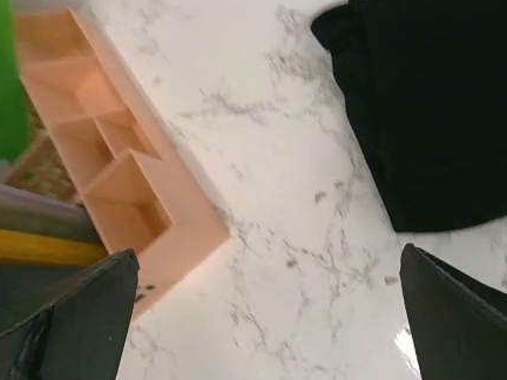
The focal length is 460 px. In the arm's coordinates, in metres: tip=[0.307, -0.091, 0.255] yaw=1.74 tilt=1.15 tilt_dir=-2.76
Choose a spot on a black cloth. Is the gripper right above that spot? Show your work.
Black cloth: pixel (485, 70)
Where the gripper would land: (403, 284)
Gap right in the picture ~ 0.075 m
Gap up in the picture ~ 0.149 m
Picture right, in the arm's axes = (cos(yaw), sin(yaw)) = (cos(1.74), sin(1.74)) = (-0.168, 0.986)
Picture up, in the arm's axes = (-sin(yaw), cos(yaw)) = (-0.986, -0.168)
Move = gap right * picture right + gap up * picture up = 0.075 * (-0.168, 0.986) + 0.149 * (-0.986, -0.168) = (-0.160, 0.049) m
Target = tip + move = (0.307, -0.091) + (-0.160, 0.049) = (0.147, -0.042) m
Distance to move = sqrt((-0.160)**2 + 0.049**2) = 0.167 m
Lined up (within 0.02 m)? 0.167 >= 0.02, so no
